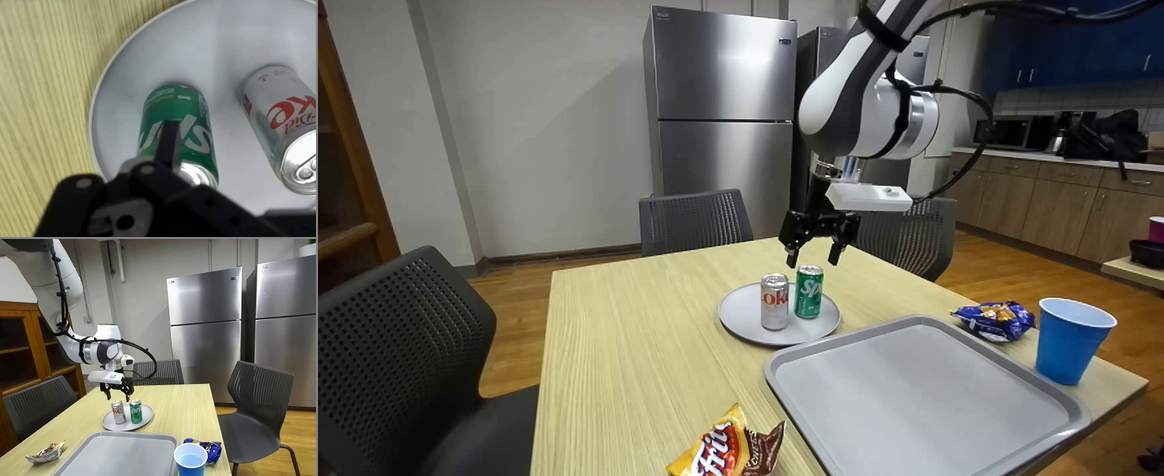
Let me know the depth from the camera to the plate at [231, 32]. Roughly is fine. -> Looks like 28cm.
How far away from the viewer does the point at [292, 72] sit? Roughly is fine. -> Somewhere near 29cm.
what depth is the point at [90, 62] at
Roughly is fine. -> 30cm, roughly.
